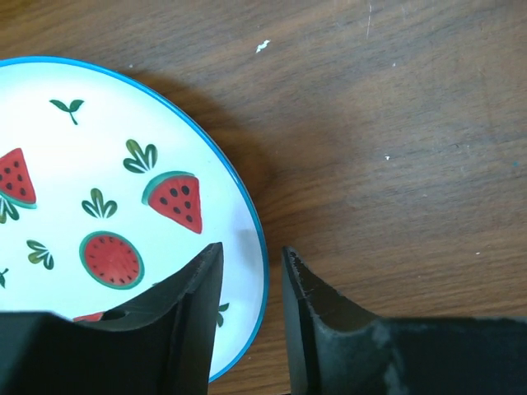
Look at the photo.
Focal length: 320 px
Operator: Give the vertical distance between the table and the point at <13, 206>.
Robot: Its height is 2.0 centimeters.
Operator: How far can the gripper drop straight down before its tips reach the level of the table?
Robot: The drop is 4.7 centimeters.
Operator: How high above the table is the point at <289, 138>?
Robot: Its height is 0.0 centimeters.
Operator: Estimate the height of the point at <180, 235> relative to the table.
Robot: Its height is 2.1 centimeters.
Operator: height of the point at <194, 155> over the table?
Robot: It's 2.1 centimeters up.
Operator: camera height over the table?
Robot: The camera is at 17.9 centimeters.
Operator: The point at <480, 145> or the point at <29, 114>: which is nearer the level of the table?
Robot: It's the point at <480, 145>.
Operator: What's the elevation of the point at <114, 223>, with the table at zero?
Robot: Its height is 2.0 centimeters.
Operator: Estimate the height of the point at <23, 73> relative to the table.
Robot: Its height is 2.3 centimeters.
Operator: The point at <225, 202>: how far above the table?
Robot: Its height is 2.3 centimeters.
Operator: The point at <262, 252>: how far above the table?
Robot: Its height is 2.5 centimeters.
